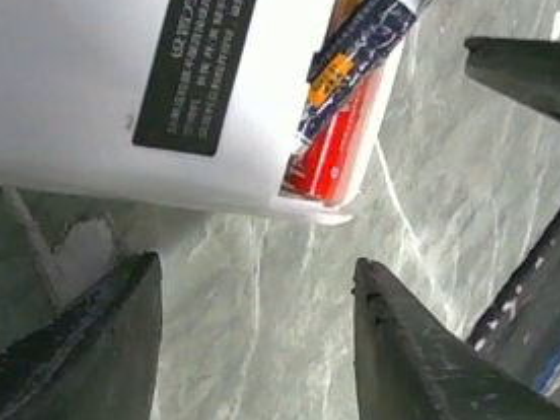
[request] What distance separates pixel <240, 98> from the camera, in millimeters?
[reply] 132 millimeters
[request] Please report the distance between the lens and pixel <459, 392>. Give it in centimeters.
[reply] 8.9 centimeters
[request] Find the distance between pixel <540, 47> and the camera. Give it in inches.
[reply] 5.2 inches
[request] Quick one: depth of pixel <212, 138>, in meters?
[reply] 0.130 meters
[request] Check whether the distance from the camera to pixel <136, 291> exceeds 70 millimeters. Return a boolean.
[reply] true
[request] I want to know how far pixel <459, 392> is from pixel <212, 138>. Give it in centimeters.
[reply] 5.8 centimeters
